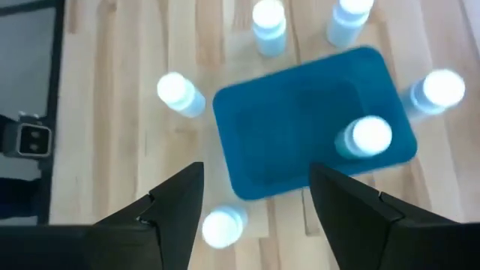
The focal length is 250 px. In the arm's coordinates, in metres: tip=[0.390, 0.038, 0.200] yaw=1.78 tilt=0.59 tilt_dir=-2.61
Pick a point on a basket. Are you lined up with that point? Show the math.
Basket: pixel (292, 142)
Spot straight below the gripper: (281, 179)
Gap right in the image ≈ 0.015 m
Gap up in the image ≈ 0.048 m
Image right, in the arm's axes = (cos(yaw), sin(yaw)) = (cos(1.78), sin(1.78)) = (-0.208, 0.978)
Image up, in the arm's axes = (-sin(yaw), cos(yaw)) = (-0.978, -0.208)
Move = gap right · image right + gap up · image up = 0.015 · (-0.208, 0.978) + 0.048 · (-0.978, -0.208) = (-0.050, 0.005) m
New position = tip + move = (0.390, 0.038) + (-0.050, 0.005) = (0.340, 0.043) m
Length of the move = √((-0.050)² + 0.005²) = 0.050 m
Lined up (within 0.02 m)? 0.050 ≥ 0.02, so no
